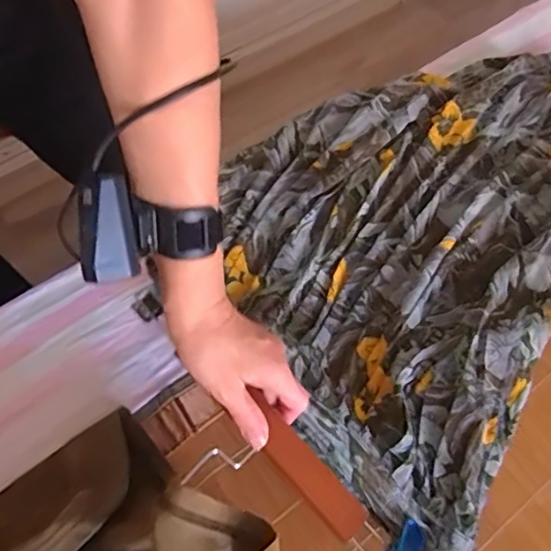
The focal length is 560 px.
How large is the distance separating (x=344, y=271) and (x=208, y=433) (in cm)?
21.1

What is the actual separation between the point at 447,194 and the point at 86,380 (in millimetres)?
436

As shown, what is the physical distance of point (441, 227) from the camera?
0.62 m

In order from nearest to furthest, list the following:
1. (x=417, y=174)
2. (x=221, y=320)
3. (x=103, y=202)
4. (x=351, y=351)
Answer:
(x=103, y=202)
(x=221, y=320)
(x=351, y=351)
(x=417, y=174)

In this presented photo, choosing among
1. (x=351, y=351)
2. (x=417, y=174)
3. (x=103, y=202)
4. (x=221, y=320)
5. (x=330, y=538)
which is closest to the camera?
(x=103, y=202)

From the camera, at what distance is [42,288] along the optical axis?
63.6cm

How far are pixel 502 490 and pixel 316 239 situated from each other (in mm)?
310

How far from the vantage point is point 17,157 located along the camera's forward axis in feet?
4.11

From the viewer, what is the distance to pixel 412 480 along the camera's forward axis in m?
0.49

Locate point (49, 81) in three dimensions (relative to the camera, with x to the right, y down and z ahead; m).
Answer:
(-0.219, -0.192, 0.575)

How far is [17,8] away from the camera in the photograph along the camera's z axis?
1.782 feet

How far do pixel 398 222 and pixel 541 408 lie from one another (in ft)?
0.80

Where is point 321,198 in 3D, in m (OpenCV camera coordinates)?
(0.053, -0.088, 0.636)

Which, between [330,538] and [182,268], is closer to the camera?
[182,268]

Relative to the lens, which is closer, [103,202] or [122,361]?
[103,202]

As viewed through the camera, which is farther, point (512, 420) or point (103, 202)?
point (512, 420)

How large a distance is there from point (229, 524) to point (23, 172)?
3.529 ft

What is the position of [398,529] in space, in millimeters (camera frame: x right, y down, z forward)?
(103, 208, 471)

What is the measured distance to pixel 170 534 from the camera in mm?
408

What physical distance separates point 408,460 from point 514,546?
0.11m

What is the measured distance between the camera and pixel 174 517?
410mm

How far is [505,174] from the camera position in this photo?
63.1 centimetres

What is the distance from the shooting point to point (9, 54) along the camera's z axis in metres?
0.55
